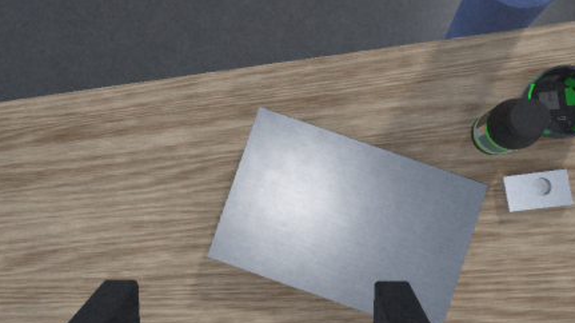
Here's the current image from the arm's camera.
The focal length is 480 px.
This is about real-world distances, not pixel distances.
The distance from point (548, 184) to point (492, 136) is 112 mm.
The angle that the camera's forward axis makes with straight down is 11°.
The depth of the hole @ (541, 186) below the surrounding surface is 10 mm.
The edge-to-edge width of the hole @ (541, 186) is 18 mm.
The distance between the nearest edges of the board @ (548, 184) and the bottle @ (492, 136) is 23 mm.
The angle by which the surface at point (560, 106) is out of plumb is 90°.
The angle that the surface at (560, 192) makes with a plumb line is 90°.
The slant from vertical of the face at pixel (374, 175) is 80°.
